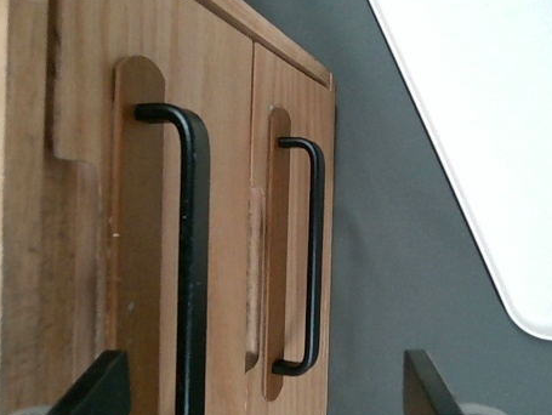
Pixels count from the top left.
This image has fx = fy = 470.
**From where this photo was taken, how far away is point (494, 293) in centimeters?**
39.6

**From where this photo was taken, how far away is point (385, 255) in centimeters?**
43.8

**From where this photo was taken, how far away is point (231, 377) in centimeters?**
28.6

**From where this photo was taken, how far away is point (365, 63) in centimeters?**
44.3

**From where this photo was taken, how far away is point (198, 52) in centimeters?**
24.5

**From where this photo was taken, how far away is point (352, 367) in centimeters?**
45.3

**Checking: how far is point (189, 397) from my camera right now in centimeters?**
19.3

